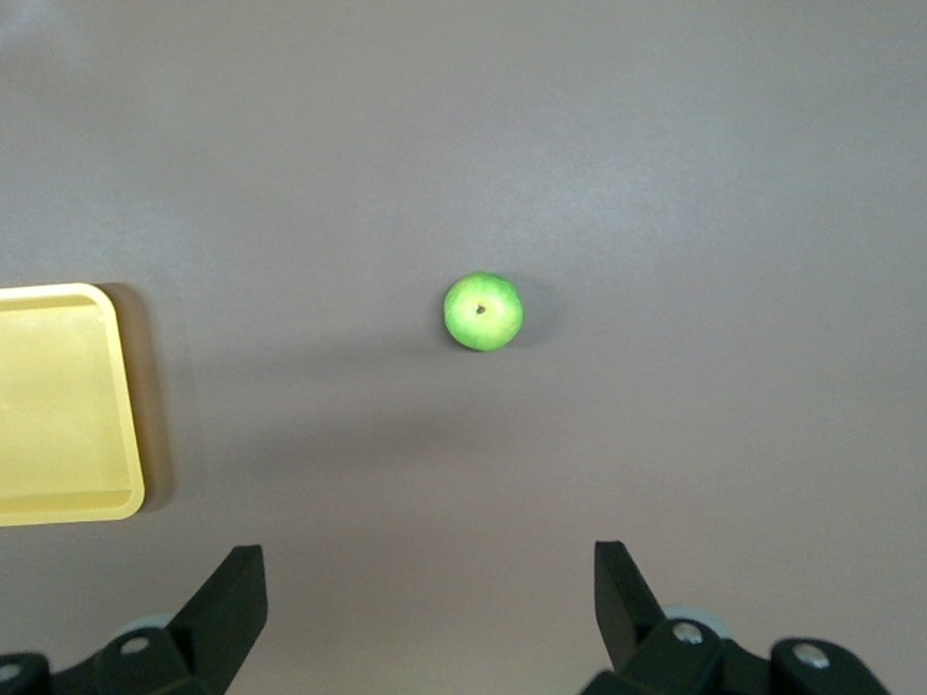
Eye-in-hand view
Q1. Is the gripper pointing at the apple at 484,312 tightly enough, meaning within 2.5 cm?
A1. Nope

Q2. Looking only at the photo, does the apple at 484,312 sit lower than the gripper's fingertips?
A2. Nope

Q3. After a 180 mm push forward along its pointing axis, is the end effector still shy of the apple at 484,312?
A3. Yep

